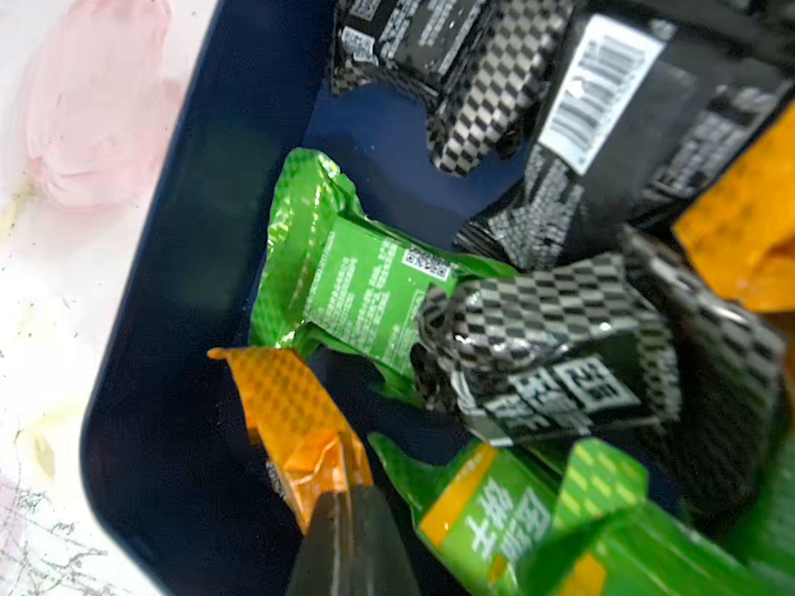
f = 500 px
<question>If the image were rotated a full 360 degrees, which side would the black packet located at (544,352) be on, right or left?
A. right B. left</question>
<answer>A. right</answer>
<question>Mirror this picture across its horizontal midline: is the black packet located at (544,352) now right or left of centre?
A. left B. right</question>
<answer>B. right</answer>
